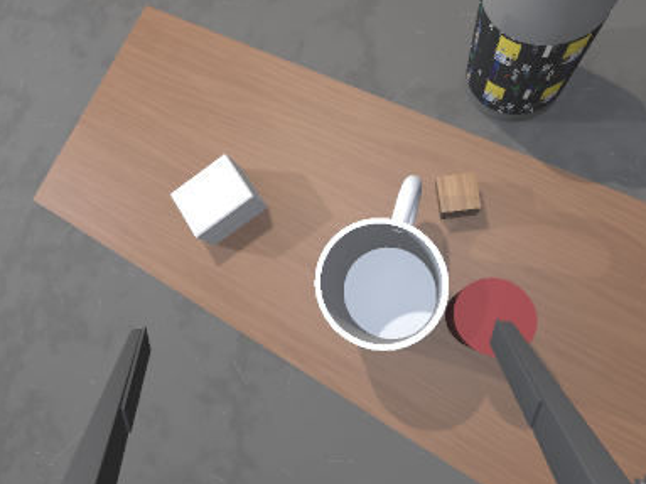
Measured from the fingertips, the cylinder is 7 inches away.
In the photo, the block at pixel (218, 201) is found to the left of the gripper.
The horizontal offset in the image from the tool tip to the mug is 3 inches right.
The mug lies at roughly 14 inches from the camera.
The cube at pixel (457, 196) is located 10 inches from the end effector's fingertips.
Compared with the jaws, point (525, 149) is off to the right.
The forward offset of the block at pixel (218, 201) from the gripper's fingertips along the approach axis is 9 inches.
